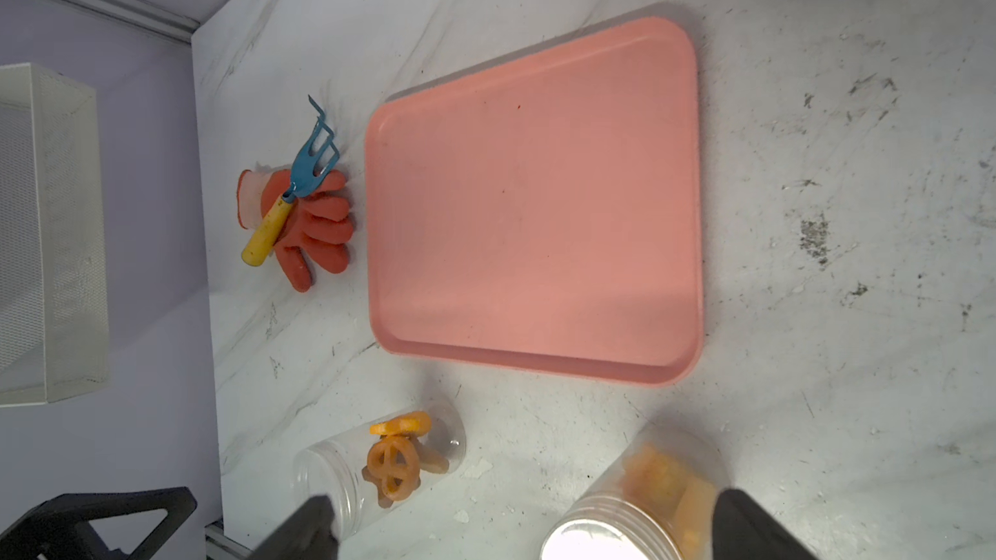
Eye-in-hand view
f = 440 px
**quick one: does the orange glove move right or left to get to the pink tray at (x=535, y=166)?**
Right.

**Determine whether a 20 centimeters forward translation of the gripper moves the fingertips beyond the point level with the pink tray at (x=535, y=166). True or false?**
False.

